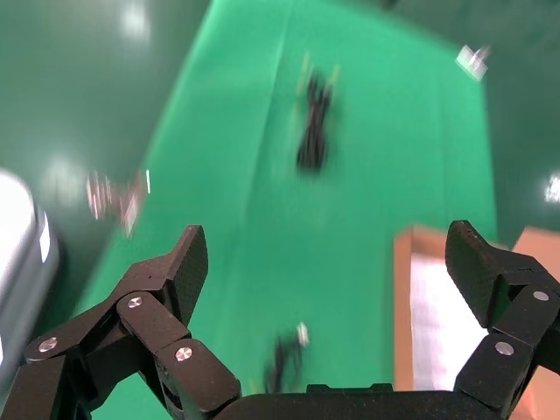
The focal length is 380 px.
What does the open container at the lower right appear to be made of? Brown cardboard
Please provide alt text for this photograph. A blurred view past a pair of black gripper jaws shows dark bundles on a bright green sheet beside an open container.
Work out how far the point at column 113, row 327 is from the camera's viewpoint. 10.1 cm
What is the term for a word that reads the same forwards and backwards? Such a word is called a palindrome.
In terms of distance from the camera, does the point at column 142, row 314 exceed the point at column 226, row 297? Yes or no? no
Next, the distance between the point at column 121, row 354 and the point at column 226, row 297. 38.4 cm
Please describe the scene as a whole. The black fingers of a gripper frame the bottom of a blurry view of a bright green covering laid over a darker green surface. Dark, cable-like bundles lie on the covering, and a few small, indistinct items rest around its edges. An open brown container with a pale interior stands at the lower right, and a rounded white and grey object is partly visible at the left.
